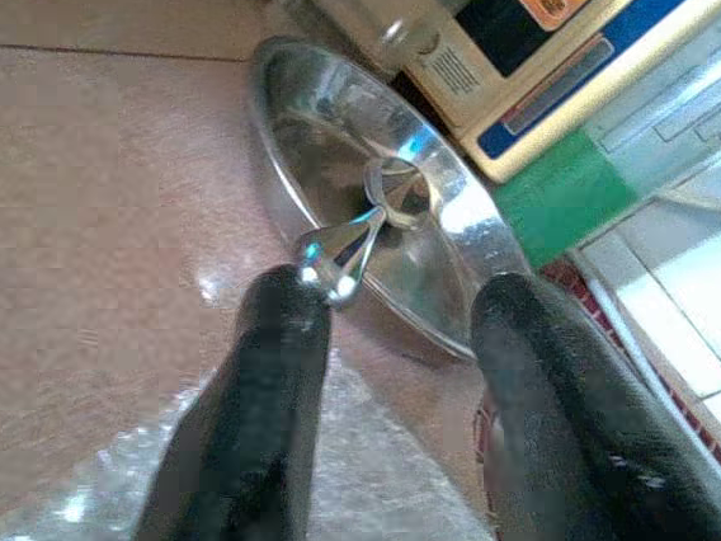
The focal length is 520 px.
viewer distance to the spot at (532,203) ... 31.7 cm
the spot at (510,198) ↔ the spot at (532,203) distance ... 1.4 cm
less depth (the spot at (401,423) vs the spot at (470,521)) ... the spot at (470,521)
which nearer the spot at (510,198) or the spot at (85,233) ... the spot at (85,233)
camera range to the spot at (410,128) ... 25.6 cm
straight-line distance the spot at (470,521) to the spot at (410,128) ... 18.1 cm
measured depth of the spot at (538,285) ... 9.2 cm
